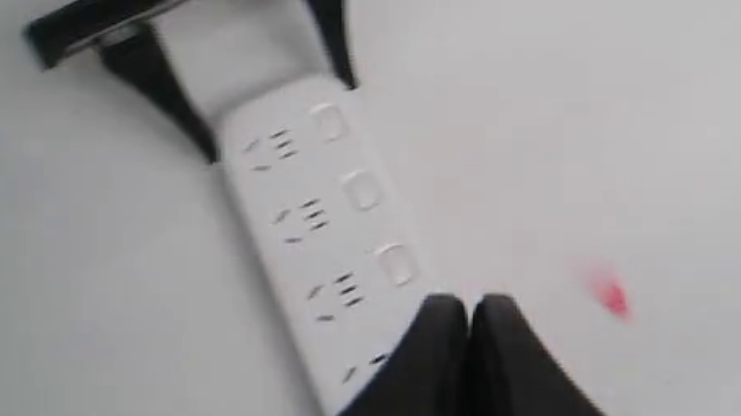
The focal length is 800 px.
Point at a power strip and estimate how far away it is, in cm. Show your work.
Location: (346, 264)
Endpoints: (265, 270), (403, 212)
Size in the image = sqrt((403 - 265)^2 + (270 - 212)^2) = 150 px
True size ≈ 7.1 cm
Distance = focal length * true size / size in the image = 800 * 7.1 / 150 = 37.9 cm
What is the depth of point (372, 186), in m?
0.397
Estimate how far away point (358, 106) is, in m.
0.442
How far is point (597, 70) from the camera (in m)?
0.447
